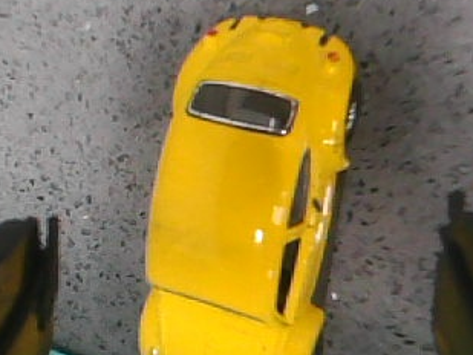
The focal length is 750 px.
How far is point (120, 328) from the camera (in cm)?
23.3
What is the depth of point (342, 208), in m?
0.20
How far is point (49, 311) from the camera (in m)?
0.11
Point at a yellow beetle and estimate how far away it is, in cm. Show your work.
Location: (265, 107)
Edges: (153, 200), (327, 229)
Apparent size = √((327 - 153)² + (229 - 200)²) = 176 px
True size ≈ 4.2 cm
Distance from the camera = focal length × true size / apparent size = 750 × 4.2 / 176 = 17.9 cm
